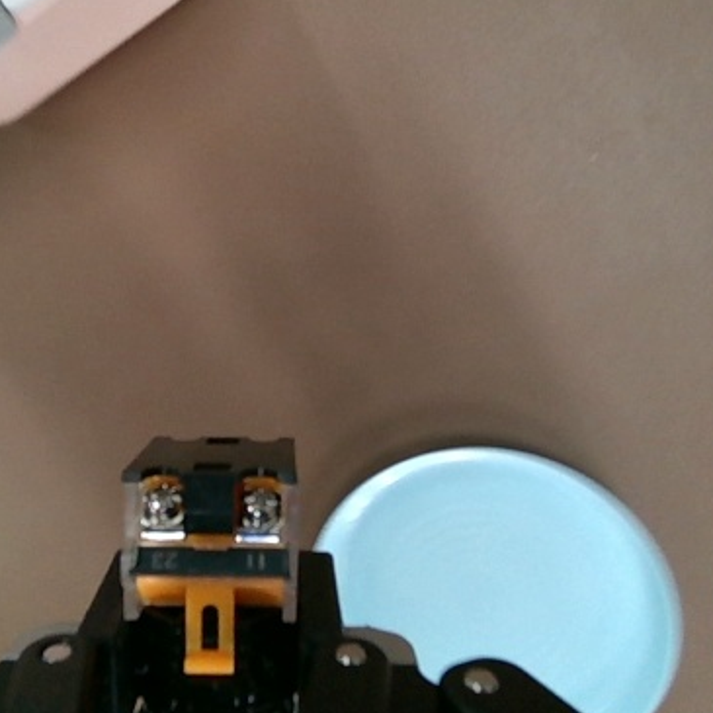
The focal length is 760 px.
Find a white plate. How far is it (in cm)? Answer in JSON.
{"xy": [483, 553], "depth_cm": 39.7}
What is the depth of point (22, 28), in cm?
27.5
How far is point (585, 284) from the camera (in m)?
0.36
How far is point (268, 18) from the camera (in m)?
0.38
